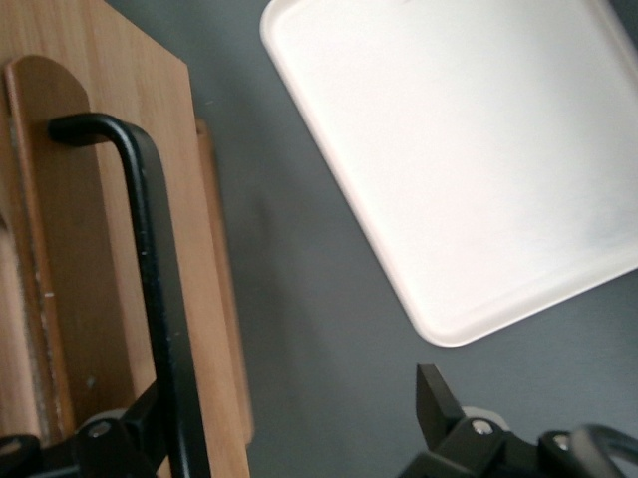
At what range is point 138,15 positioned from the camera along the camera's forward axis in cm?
40.8

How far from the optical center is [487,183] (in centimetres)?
35.8

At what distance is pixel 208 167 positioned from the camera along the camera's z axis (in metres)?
0.392

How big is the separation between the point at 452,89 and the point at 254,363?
1.119 ft

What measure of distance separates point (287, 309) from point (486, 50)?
31.4 centimetres

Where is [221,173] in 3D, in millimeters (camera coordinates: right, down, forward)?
(-107, -69, 404)

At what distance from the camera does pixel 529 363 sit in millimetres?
361

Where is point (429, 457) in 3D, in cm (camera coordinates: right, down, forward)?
(2.1, 4.4, 7.7)

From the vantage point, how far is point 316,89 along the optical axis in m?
0.380

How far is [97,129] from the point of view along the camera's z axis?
4.93 inches

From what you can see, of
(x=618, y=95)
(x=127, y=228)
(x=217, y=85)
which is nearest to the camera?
(x=127, y=228)

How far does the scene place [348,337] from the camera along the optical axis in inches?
15.40

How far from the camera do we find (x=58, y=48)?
0.488ft

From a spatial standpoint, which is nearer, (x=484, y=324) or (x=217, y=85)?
(x=484, y=324)

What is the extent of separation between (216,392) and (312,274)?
202mm

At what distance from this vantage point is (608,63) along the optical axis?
333 millimetres

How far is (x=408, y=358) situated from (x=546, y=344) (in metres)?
0.129

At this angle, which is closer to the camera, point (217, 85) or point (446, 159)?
point (446, 159)

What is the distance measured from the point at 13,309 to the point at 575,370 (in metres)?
0.419

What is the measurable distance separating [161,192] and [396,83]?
0.300 meters

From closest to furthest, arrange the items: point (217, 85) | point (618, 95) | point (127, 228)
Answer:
point (127, 228) < point (618, 95) < point (217, 85)

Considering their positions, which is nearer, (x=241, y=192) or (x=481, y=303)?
(x=481, y=303)

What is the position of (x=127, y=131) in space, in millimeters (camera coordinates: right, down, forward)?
(-63, -35, 123)
